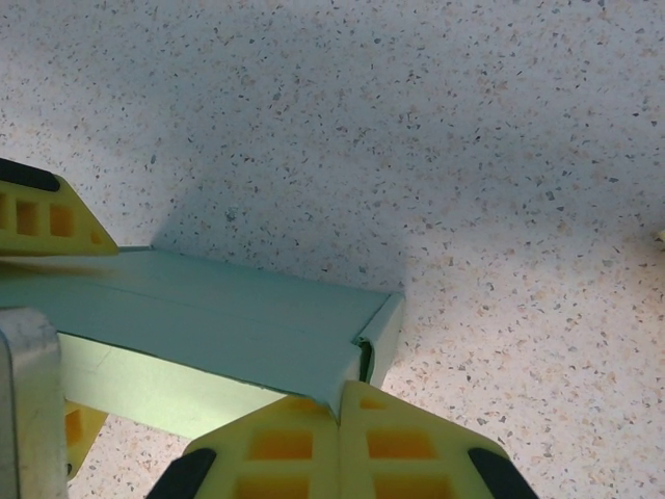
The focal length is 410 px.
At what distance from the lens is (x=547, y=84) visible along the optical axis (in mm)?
198

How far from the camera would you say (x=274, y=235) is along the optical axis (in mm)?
225

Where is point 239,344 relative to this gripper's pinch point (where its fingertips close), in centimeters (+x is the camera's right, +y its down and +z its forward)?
(-2.6, -1.1, 1.1)

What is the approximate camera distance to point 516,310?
19.5cm

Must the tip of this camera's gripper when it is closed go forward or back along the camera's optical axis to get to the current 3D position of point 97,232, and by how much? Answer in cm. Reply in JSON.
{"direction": "forward", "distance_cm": 5.5}

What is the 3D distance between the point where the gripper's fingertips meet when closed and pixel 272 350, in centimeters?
2.1

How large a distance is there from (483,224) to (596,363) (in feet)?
0.268

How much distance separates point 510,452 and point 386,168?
0.497 feet

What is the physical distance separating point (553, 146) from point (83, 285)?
0.690 feet

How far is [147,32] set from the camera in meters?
0.254

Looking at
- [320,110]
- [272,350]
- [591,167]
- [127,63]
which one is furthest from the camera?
[127,63]

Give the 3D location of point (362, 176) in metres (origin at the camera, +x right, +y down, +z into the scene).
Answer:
(0.015, -0.041, 0.217)

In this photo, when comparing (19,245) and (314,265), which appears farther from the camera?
(314,265)

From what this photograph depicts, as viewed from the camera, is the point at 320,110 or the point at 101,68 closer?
the point at 320,110

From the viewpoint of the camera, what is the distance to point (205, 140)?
240 millimetres

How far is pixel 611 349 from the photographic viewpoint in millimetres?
184

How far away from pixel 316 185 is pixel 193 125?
8.6cm

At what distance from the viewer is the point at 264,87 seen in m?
0.233

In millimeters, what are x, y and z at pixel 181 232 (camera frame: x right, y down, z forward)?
(-90, -13, 239)

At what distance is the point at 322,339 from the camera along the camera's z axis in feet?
0.374

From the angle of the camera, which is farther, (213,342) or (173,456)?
(173,456)

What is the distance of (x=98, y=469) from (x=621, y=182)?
323mm

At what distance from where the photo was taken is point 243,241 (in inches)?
9.02

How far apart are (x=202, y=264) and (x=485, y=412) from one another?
0.160 meters

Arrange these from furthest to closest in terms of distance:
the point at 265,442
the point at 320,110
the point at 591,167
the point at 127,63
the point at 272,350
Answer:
1. the point at 127,63
2. the point at 320,110
3. the point at 591,167
4. the point at 272,350
5. the point at 265,442

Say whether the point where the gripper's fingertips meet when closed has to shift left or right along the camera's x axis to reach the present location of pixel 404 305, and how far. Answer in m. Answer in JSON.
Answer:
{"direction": "right", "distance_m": 0.034}

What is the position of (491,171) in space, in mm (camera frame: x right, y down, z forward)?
(79, -41, 202)
